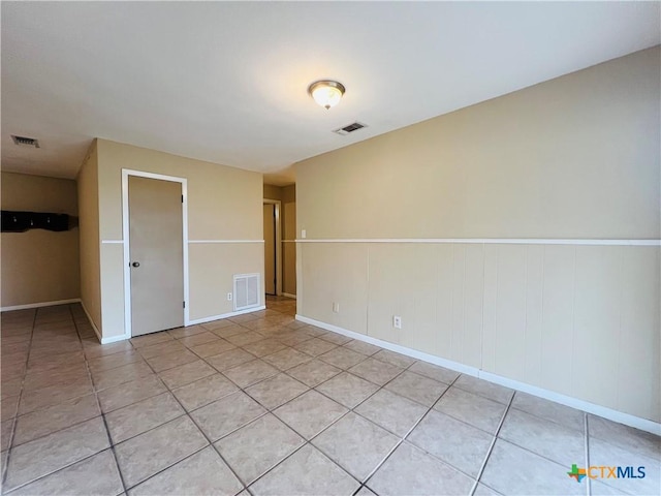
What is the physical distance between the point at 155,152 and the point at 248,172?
1.38 meters

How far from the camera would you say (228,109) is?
2.51 metres

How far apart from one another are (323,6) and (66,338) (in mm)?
4596

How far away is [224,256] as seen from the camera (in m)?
4.36

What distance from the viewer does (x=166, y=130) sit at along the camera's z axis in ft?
9.84

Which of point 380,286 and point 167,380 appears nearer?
point 167,380

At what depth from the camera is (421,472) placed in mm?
1452

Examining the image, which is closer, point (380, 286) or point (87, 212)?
point (380, 286)

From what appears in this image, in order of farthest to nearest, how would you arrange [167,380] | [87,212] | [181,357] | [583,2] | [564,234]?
[87,212] > [181,357] > [167,380] > [564,234] > [583,2]

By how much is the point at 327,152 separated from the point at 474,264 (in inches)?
92.7

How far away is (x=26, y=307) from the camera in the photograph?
198 inches

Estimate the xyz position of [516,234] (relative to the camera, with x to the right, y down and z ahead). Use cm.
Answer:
(153, -11, 223)

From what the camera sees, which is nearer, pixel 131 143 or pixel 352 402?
pixel 352 402

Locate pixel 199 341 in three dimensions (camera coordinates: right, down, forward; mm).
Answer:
(-1604, 1148, 3342)

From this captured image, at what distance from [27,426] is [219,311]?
8.19 feet

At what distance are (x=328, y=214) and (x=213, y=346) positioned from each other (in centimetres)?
219

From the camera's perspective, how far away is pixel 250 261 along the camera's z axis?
469 centimetres

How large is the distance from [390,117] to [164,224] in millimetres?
3198

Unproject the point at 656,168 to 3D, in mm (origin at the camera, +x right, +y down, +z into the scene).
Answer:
(2048, -497, 1711)

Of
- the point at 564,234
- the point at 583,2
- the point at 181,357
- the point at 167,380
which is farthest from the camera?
the point at 181,357

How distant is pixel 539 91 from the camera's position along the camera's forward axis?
6.93 ft

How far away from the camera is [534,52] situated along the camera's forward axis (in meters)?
1.76

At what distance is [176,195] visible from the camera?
382 cm
